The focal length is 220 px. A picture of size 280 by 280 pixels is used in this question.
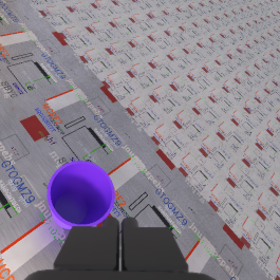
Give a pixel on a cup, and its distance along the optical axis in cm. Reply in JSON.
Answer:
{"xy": [80, 194], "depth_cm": 27.1}

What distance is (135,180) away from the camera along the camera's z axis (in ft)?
1.068

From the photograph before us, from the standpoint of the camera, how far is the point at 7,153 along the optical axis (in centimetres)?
26.2

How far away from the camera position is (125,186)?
0.313 m

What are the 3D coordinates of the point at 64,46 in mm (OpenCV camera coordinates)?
(-150, -180, 405)

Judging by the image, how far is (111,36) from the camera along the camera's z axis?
1.513 metres

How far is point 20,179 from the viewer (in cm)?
25.4

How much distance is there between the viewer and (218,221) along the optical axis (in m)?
0.353

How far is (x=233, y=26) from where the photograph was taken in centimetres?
245.9

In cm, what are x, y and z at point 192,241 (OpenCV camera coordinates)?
(7.0, 14.6, 31.6)

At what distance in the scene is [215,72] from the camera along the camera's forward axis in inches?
71.88
